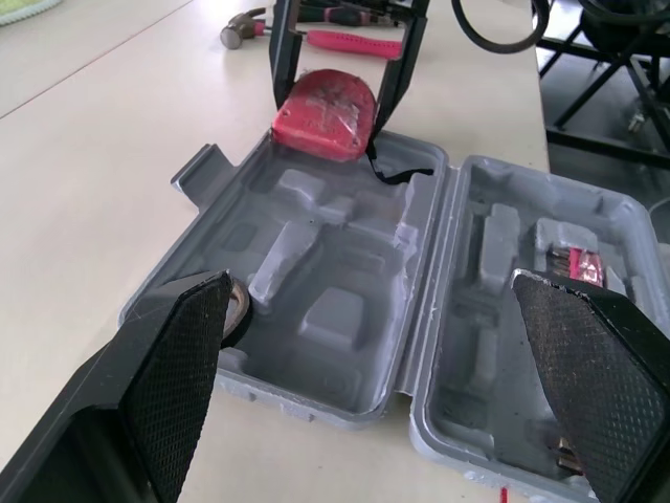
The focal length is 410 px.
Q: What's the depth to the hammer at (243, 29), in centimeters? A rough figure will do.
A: 40
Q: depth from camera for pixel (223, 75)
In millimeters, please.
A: 362
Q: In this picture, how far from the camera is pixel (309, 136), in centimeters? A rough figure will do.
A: 25
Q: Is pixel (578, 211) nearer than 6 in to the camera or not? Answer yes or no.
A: no
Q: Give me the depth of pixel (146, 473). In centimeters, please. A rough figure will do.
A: 6
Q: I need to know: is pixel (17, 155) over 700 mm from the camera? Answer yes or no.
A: no
